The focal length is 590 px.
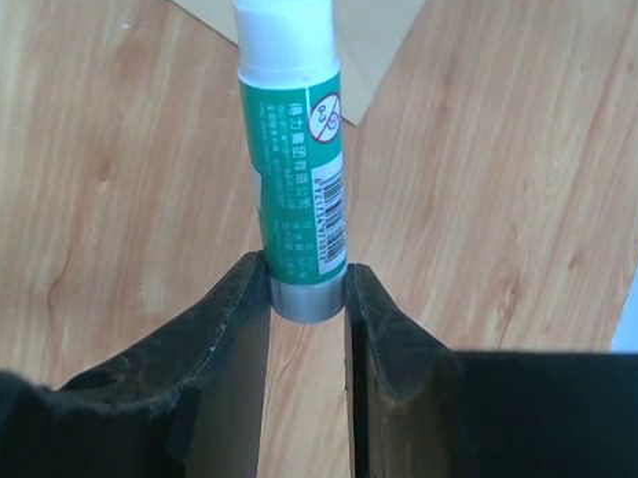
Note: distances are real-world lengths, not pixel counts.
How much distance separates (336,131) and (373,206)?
0.23 meters

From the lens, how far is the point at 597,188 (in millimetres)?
441

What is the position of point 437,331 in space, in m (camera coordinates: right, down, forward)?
(0.080, 0.062, 0.401)

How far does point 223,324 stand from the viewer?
0.10 metres

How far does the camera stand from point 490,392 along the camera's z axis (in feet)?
0.11

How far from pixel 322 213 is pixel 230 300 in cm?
2.5

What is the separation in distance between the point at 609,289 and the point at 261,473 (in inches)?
12.63

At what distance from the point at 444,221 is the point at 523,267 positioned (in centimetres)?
9.1

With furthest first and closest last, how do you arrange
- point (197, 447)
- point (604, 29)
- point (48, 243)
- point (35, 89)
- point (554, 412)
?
point (604, 29), point (48, 243), point (35, 89), point (197, 447), point (554, 412)

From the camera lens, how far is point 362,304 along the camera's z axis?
111mm

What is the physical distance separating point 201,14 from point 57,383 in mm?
184

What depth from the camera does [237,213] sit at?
0.984 ft

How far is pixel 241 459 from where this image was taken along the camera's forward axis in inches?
4.24

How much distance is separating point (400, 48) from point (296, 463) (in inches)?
10.11

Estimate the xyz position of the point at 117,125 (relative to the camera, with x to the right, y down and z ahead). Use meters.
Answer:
(-0.088, -0.050, 0.258)

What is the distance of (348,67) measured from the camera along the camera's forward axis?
0.30 m

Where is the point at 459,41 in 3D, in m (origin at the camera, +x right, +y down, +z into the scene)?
(0.082, -0.115, 0.335)

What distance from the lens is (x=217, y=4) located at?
0.853 ft

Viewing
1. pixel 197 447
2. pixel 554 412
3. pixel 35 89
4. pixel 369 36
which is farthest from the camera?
pixel 369 36

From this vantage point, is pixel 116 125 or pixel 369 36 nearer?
pixel 116 125

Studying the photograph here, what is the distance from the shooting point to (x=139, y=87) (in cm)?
25.7

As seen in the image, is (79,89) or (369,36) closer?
(79,89)

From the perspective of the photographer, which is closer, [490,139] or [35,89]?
[35,89]
